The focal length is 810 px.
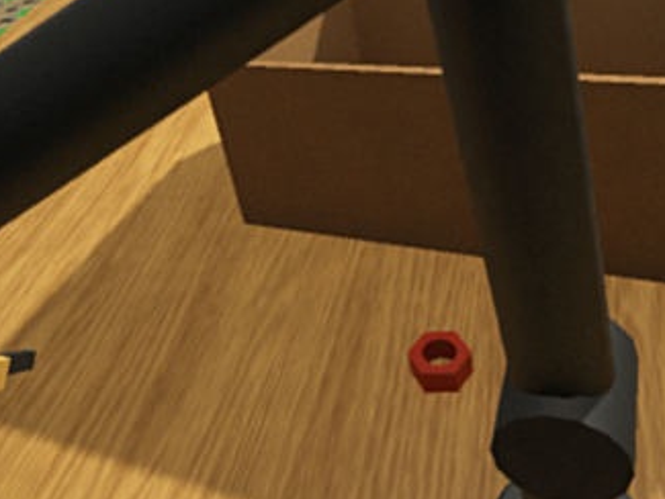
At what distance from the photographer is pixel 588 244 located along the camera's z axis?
0.31 meters

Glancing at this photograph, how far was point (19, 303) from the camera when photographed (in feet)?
2.39

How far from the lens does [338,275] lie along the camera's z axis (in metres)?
0.69

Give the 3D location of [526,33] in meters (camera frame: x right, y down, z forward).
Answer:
(0.062, -0.069, 0.256)

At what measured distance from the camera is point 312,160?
2.230ft

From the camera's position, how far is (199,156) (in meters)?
0.88

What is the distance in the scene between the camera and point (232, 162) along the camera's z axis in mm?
719

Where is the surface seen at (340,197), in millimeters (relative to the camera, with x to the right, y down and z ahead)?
(7, -46, 694)

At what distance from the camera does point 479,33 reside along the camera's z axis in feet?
0.84

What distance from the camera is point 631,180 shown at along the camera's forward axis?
0.57 m

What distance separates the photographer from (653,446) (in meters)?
0.52
